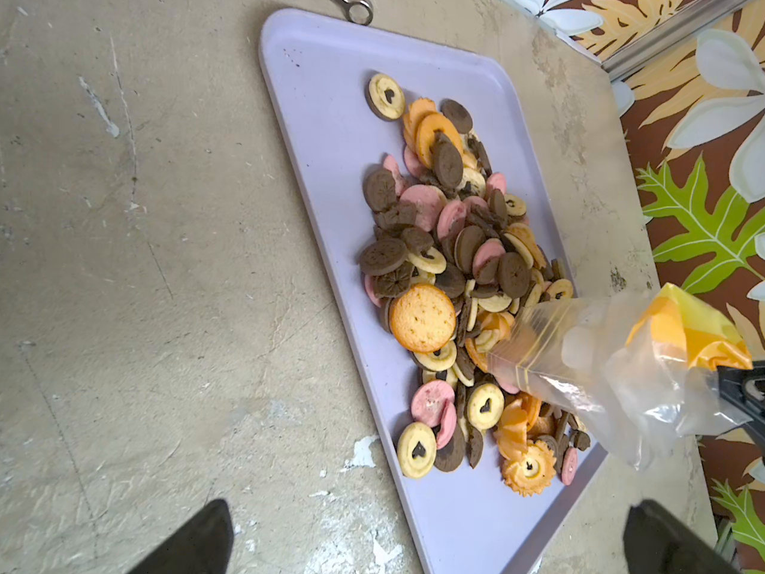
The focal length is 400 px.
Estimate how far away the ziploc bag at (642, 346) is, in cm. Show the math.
Actual size: about 8.8 cm
Opposite edges: (590, 430), (679, 288)
Size in pixels = sqrt((679 - 590)^2 + (430 - 288)^2) = 168 px
Depth = focal length * actual size / size in pixels = 400 * 8.8 / 168 = 21.0 cm
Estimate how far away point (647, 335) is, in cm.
20.8
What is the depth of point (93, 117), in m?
0.18
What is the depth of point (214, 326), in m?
0.19
